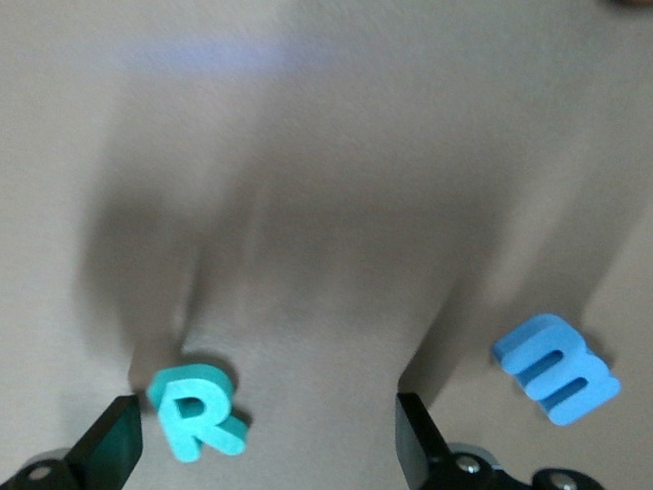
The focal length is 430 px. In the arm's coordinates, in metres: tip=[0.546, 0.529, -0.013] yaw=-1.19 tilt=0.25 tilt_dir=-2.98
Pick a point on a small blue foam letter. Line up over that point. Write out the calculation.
Small blue foam letter: pixel (189, 396)
Where the gripper would land: (268, 399)
Error right in the picture ~ -0.023 m
Error up in the picture ~ 0.017 m
Picture right, in the arm's axes = (cos(yaw), sin(yaw)) = (cos(-1.19), sin(-1.19)) = (0.372, -0.928)
Picture up, in the arm's axes = (-sin(yaw), cos(yaw)) = (0.928, 0.372)
Move = error right * picture right + error up * picture up = -0.023 * (0.372, -0.928) + 0.017 * (0.928, 0.372) = (0.007, 0.028) m
Target = tip + move = (0.546, 0.529) + (0.007, 0.028) = (0.553, 0.557) m
Distance to move = sqrt(0.007**2 + 0.028**2) = 0.029 m
Lined up before the move (within 0.02 m)? 0.029 >= 0.02, so no
